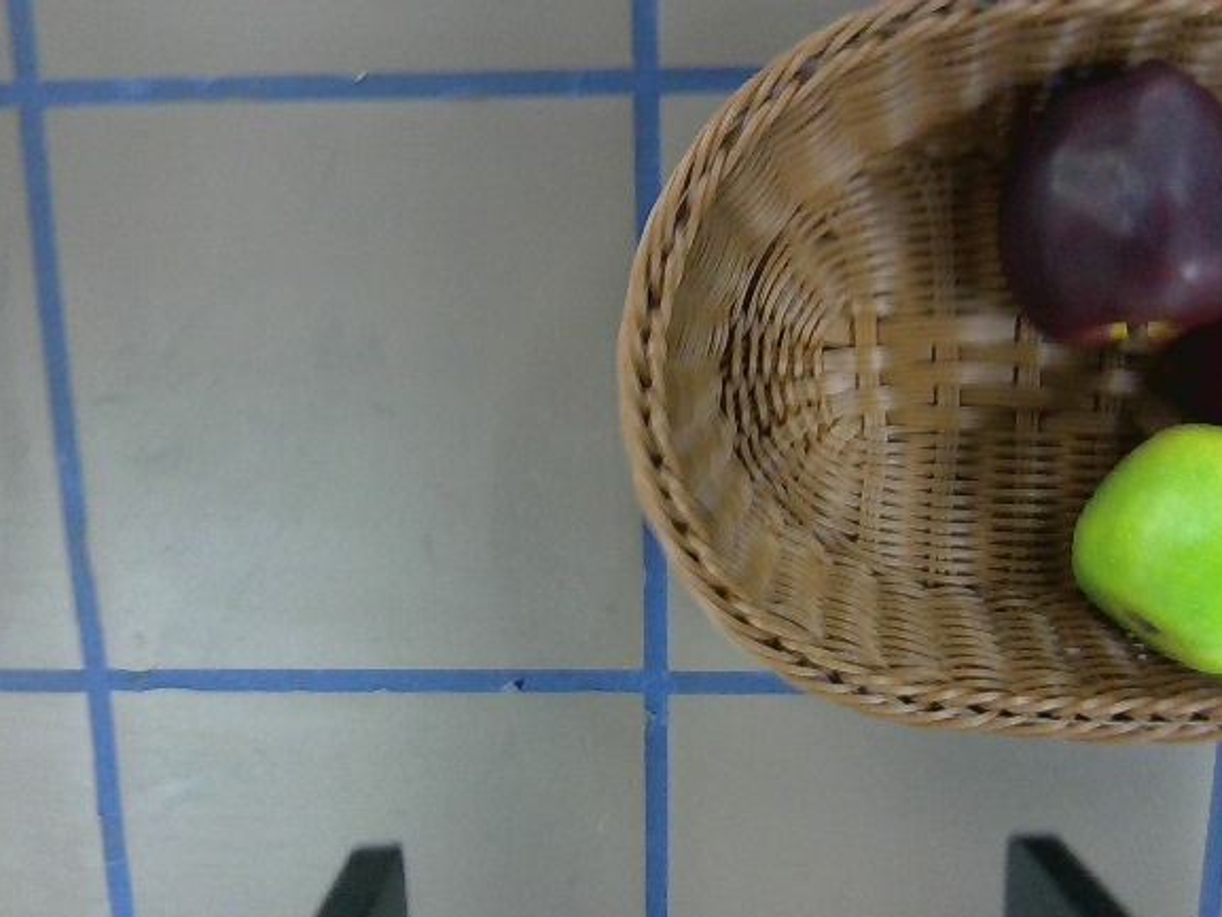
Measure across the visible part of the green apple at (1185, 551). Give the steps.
Actual size ≈ 8.2 cm
Edges: (1185, 424), (1185, 663)
Size in the image = 663 − 424 = 239 px
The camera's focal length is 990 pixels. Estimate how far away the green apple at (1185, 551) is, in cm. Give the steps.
Depth = focal length × actual size ÷ size in the image = 990 × 8.2 ÷ 239 = 34.0 cm
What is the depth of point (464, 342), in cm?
38.5
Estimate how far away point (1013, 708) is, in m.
0.33
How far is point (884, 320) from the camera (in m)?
0.37
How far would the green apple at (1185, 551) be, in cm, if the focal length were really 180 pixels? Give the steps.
Depth = focal length × actual size ÷ size in the image = 180 × 8.2 ÷ 239 = 6.2 cm
